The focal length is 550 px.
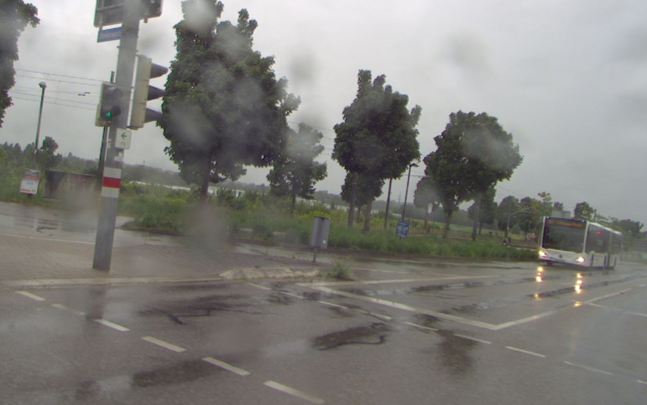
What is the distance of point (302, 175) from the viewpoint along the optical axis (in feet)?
150

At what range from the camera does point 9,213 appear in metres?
16.1

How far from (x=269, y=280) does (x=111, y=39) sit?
16.4ft

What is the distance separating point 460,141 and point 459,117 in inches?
65.6

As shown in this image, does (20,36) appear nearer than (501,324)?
No

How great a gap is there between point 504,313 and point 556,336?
182cm

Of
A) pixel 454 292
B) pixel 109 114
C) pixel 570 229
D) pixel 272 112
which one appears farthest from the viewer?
pixel 570 229

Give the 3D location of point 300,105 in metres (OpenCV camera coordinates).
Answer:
(-1.09, -4.26, 25.02)

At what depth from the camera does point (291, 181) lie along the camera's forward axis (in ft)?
157

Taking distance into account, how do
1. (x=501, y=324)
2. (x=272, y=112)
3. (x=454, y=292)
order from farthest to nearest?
(x=272, y=112) → (x=454, y=292) → (x=501, y=324)

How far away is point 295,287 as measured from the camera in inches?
390

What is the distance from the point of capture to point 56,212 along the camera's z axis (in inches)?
735

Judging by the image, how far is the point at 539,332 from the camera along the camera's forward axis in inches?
364

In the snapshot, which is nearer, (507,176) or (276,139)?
(276,139)

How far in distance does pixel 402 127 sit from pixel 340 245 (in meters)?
9.70

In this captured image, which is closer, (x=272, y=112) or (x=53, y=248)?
(x=53, y=248)

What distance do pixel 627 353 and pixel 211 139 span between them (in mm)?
17383

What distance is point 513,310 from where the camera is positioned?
11765 mm

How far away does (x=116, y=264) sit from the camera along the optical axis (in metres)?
8.83

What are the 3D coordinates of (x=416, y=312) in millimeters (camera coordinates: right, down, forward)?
(1507, 1738, 9371)

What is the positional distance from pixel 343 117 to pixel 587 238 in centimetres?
1639

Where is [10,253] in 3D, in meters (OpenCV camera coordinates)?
(-5.28, 0.83, 8.64)

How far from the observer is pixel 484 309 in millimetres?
11385
